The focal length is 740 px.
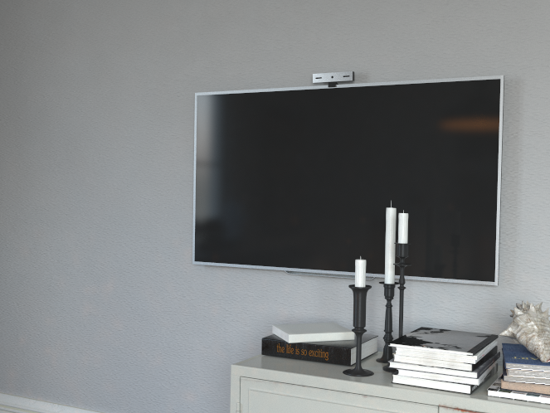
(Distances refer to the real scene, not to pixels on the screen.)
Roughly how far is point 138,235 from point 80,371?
0.62 meters

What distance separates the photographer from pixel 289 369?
1950 millimetres

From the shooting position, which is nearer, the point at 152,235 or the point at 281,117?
the point at 281,117

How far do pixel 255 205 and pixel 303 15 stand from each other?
0.65m

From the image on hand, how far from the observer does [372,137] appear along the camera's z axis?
7.55ft

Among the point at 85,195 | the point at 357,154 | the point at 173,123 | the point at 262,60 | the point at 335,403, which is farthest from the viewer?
the point at 85,195

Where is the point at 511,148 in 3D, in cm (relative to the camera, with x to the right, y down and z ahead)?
(69, -17, 214)

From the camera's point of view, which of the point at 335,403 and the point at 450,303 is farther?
the point at 450,303

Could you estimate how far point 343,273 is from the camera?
7.70 feet

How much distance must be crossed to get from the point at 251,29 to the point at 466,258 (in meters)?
1.07

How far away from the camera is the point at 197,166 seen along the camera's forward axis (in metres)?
2.61

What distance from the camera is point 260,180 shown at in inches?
98.0

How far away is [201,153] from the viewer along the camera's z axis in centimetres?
260

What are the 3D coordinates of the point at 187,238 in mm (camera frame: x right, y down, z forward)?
(-320, 116, 2677)

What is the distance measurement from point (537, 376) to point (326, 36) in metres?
1.28

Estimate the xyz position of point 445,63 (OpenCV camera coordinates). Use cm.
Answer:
(52, -43, 223)

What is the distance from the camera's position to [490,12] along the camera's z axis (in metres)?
2.17

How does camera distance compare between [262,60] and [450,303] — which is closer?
[450,303]

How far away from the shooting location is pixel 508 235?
2.15m

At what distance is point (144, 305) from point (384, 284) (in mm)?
1080

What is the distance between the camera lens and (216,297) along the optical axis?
262cm

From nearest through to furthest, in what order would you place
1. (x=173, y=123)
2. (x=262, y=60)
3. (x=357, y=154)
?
(x=357, y=154) < (x=262, y=60) < (x=173, y=123)

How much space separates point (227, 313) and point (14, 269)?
41.3 inches
